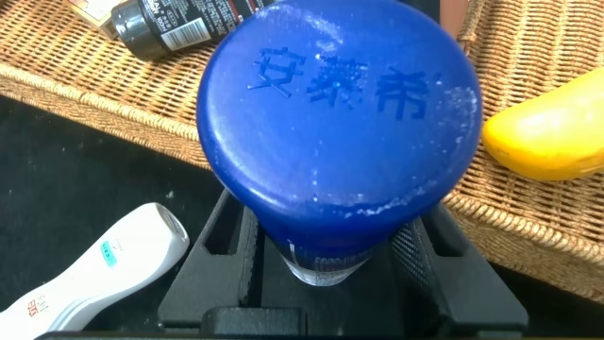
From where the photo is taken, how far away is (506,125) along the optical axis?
0.609 ft

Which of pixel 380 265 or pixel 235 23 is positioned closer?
pixel 380 265

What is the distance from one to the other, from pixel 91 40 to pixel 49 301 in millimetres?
245

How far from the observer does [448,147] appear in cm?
5.6

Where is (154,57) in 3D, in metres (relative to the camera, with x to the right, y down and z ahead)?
(-0.123, -0.098, 0.258)

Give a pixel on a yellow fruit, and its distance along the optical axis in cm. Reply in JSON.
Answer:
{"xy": [552, 132], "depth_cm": 17.3}

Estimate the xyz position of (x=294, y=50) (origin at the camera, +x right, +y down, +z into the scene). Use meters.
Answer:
(-0.001, -0.025, 0.063)

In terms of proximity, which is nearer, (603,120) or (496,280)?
(496,280)

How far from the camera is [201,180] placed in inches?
9.46

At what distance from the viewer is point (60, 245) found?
0.775 ft

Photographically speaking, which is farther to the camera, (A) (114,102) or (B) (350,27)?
(A) (114,102)

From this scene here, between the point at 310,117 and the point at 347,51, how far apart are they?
1.7cm

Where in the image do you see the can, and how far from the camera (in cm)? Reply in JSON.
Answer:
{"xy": [335, 123], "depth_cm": 5.7}

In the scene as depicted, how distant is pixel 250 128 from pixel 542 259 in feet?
0.58

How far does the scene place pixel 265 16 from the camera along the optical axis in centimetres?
6.8

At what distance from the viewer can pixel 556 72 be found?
0.762 feet

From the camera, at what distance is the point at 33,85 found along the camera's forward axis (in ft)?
0.70

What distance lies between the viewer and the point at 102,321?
0.670 feet

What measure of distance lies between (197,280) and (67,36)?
0.35 metres
